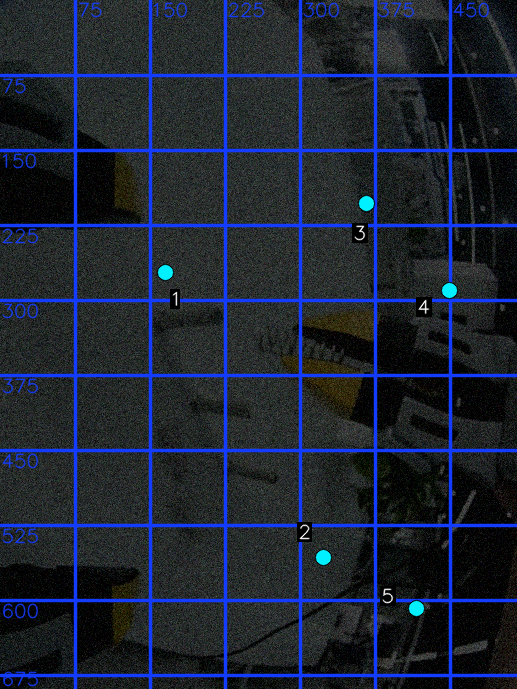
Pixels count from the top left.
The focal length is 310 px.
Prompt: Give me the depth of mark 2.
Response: 69.2 centimeters.

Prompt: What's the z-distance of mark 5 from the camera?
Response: 358.0 centimeters.

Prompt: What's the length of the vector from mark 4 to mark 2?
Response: 485.9 centimeters.

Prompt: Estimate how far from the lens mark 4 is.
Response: 426.9 centimeters.

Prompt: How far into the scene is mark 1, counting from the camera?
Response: 23.4 centimeters.

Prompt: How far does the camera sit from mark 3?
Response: 96.0 centimeters.

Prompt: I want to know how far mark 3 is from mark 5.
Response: 648.5 centimeters.

